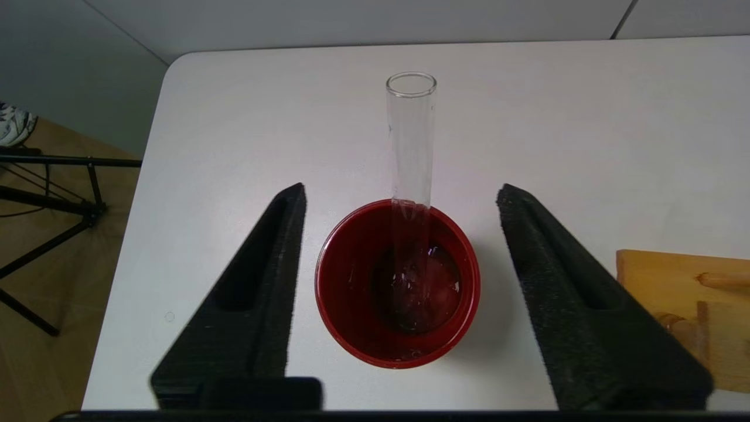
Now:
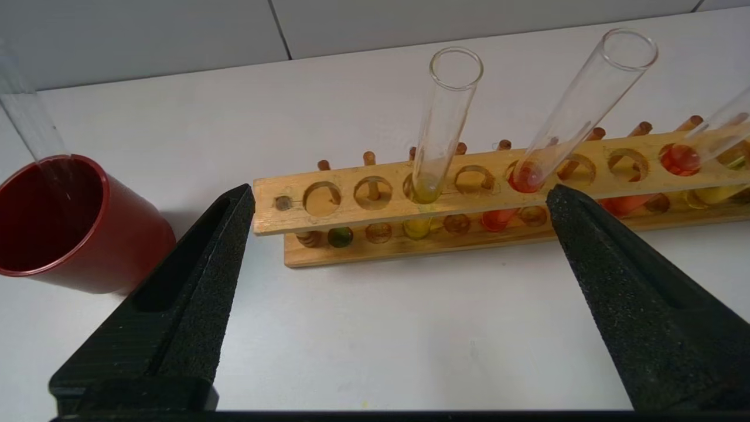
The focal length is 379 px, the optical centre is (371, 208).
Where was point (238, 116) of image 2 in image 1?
[535, 116]
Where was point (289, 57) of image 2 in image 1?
[612, 37]
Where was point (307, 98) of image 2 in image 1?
[637, 102]
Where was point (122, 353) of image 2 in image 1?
on the gripper
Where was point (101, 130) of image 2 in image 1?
[354, 110]
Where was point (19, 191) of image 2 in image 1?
[346, 235]
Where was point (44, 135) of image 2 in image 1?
[407, 186]
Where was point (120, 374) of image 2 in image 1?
on the gripper
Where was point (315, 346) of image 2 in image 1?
out of view
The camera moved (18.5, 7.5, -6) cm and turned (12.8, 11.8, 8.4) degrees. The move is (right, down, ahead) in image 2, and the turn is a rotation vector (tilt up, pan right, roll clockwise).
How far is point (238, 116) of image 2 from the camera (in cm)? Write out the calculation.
Match in image 1: (535, 116)
Lens distortion: small
With the camera's turn undone = (535, 116) rotated by (-12.8, -11.8, -8.4) degrees = (438, 190)
Disparity in x = 438 - 238 = 200 px
Pixels from centre = 438 - 371 = 67 px
Depth = (focal length * move right - pixels from centre * move ahead) / disparity = (379 * 18.5 - 67 * (-6)) / 200 = (7011.5 - (-402)) / 200 = 7413.5 / 200 = 37.1 cm
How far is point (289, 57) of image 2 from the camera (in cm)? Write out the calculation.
Match in image 1: (612, 37)
Lens distortion: small
With the camera's turn undone = (612, 37) rotated by (-12.8, -11.8, -8.4) degrees = (484, 119)
Disparity in x = 484 - 289 = 195 px
Pixels from centre = 484 - 371 = 113 px
Depth = (focal length * move right - pixels from centre * move ahead) / disparity = (379 * 18.5 - 113 * (-6)) / 195 = (7011.5 - (-678)) / 195 = 7689.5 / 195 = 39.4 cm
